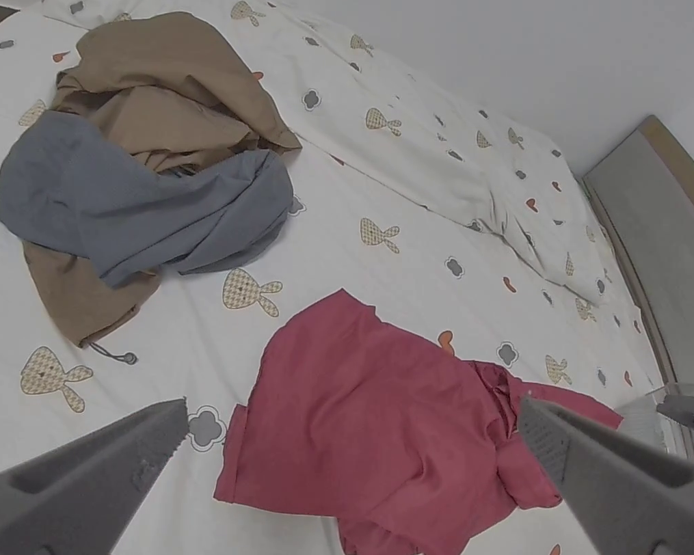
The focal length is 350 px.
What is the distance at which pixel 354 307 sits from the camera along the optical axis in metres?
0.49

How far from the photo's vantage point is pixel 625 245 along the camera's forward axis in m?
1.11

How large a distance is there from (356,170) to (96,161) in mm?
487

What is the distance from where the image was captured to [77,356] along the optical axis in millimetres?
332

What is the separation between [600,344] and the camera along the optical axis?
2.579 ft

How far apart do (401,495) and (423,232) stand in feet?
1.57

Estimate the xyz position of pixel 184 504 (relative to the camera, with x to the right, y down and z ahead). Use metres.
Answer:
(-0.164, 0.237, 0.317)

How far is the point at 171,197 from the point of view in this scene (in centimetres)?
35.5

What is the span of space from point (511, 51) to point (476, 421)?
1074mm

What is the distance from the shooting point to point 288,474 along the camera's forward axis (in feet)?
1.17

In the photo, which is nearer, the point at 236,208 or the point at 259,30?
the point at 236,208

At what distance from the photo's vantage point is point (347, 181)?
66.8cm

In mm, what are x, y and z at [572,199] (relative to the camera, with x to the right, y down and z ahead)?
(698, -224, 962)

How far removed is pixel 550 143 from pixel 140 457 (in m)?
1.40

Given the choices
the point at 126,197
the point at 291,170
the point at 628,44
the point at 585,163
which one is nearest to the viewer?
the point at 126,197

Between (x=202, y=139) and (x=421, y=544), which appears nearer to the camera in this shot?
(x=421, y=544)

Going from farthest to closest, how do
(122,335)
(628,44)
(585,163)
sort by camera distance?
(585,163) → (628,44) → (122,335)

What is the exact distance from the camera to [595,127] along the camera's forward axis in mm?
1131

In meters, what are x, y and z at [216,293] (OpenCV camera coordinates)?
(-0.169, 0.023, 0.447)

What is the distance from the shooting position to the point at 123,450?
6.9 centimetres

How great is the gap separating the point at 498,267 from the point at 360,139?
1.331ft

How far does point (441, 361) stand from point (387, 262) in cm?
19.4

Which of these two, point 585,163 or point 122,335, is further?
point 585,163
